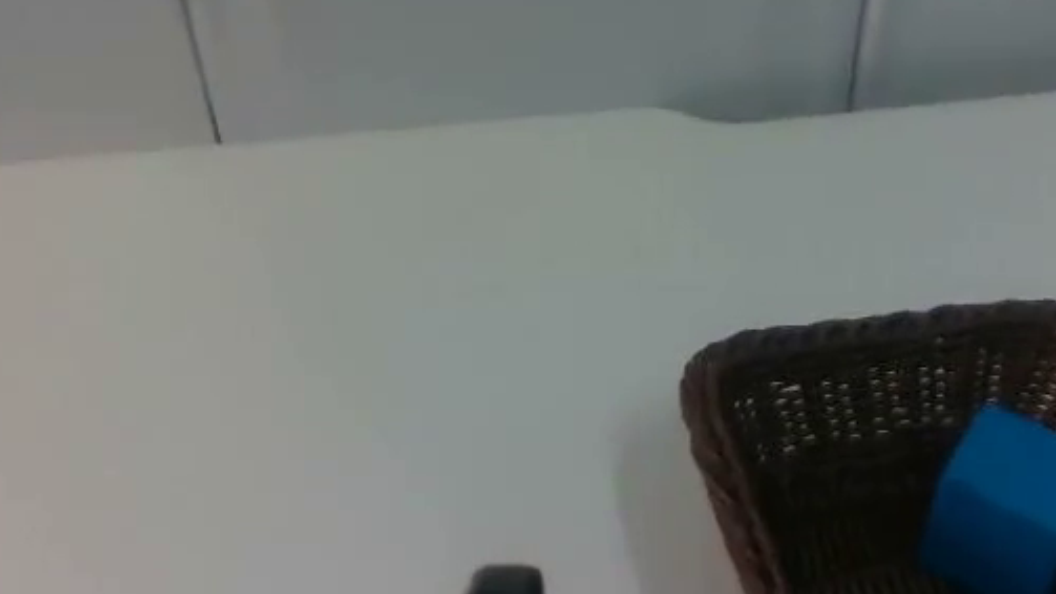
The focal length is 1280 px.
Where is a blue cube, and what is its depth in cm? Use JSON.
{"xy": [1008, 504], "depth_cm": 47.2}
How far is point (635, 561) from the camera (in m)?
0.53
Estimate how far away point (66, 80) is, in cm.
73.8
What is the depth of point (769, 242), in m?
0.70
